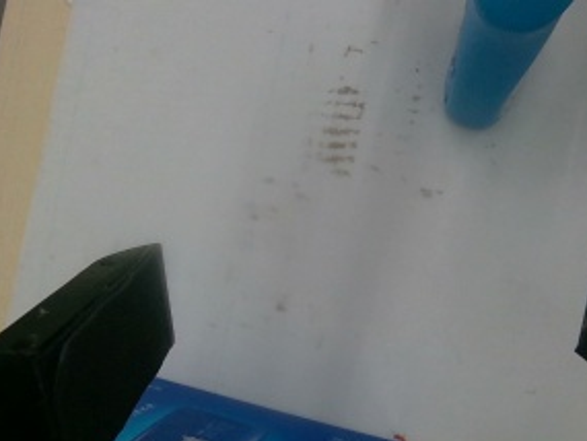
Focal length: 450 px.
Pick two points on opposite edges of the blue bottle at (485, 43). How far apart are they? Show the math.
Actual size ≈ 4.2 cm
Edges: (462, 29), (527, 70)
Apparent size = √((527 − 462)² + (70 − 29)²) = 77 px
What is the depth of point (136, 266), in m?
0.081
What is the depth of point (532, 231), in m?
0.326
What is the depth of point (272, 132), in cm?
36.3
